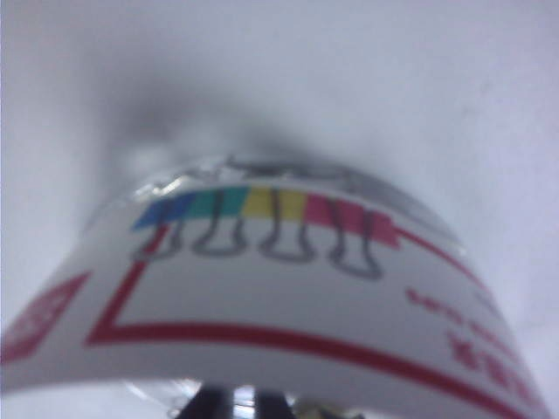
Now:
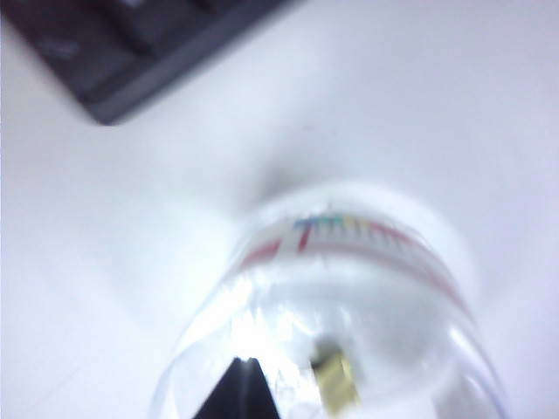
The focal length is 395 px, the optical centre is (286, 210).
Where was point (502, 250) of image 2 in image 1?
out of view
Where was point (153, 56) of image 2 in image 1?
out of view
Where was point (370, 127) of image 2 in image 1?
out of view
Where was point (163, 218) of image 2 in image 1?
out of view
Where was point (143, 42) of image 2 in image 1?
out of view
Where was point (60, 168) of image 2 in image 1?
out of view
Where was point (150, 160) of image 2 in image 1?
out of view
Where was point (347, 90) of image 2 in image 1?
out of view
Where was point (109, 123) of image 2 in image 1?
out of view
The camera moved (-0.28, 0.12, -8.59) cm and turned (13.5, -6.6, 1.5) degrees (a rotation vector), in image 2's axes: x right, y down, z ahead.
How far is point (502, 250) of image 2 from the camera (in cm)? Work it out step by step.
In image 1: out of view, so can't triangulate
Estimated depth ≈ 14.3 cm
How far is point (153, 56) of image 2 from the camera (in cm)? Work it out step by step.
In image 1: out of view, so can't triangulate
Estimated depth ≈ 11.6 cm
